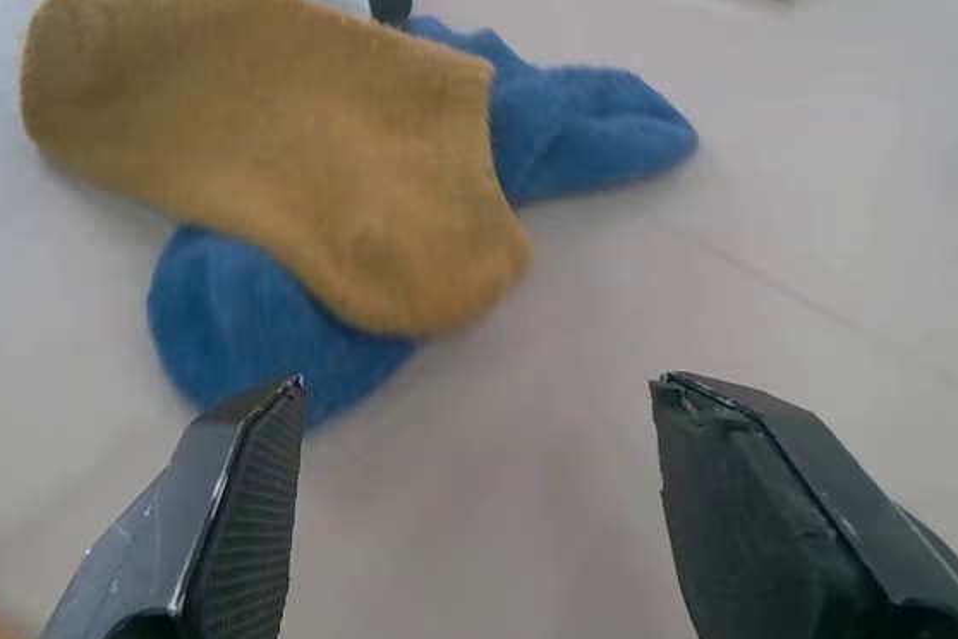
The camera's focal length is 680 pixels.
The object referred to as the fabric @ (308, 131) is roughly 154 mm long.
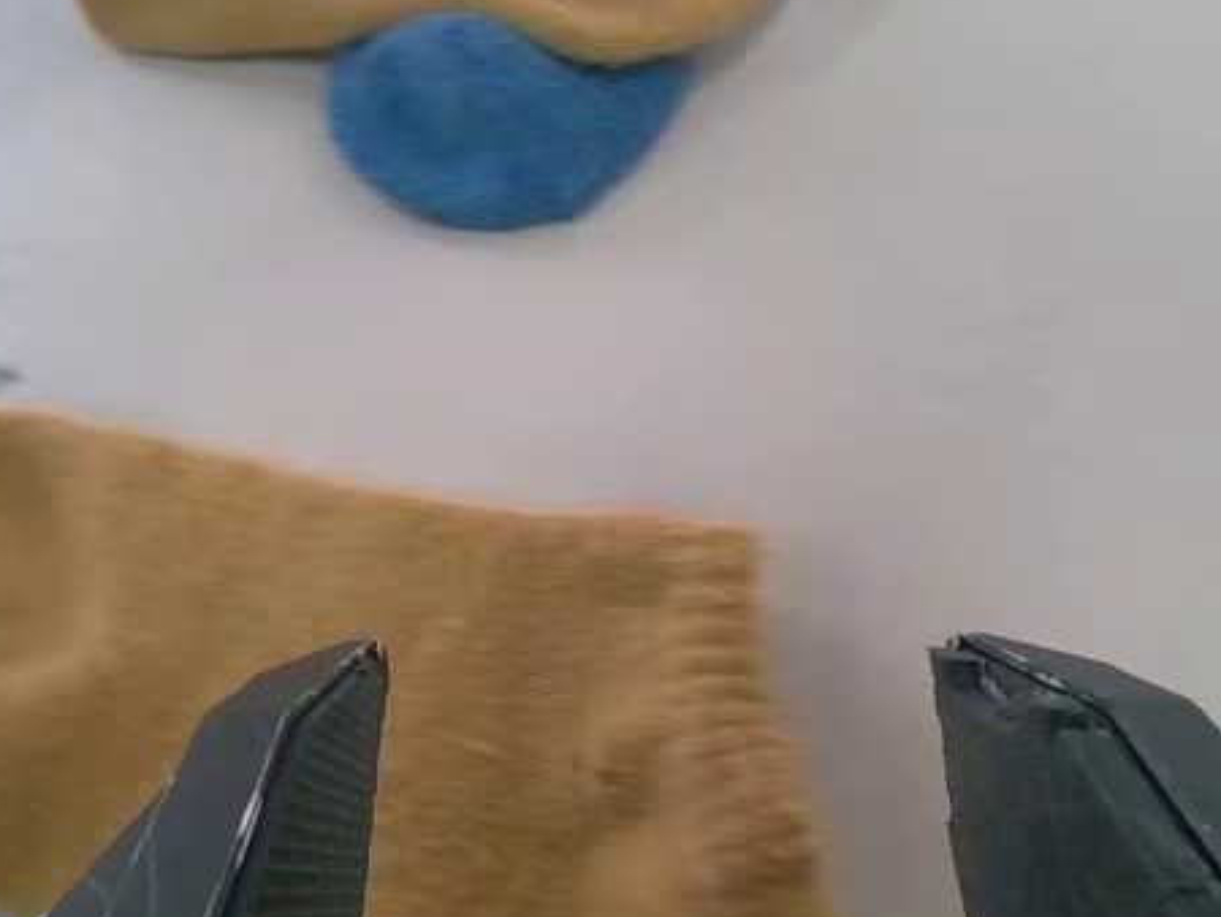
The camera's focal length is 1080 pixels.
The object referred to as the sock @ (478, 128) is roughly 65 mm long.
